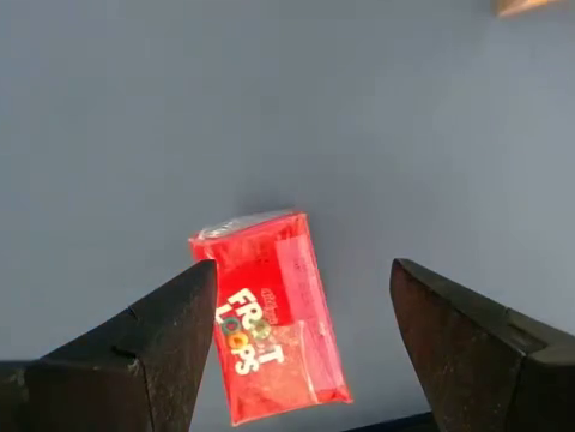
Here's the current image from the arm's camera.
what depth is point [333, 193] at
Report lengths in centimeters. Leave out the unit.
25.7
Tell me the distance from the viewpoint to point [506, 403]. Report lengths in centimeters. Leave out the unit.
6.3
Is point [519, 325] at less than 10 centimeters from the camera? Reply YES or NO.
YES
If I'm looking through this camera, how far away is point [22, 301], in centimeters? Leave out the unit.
27.7
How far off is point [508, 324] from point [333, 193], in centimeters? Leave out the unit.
19.2
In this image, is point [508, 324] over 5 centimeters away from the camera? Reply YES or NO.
YES
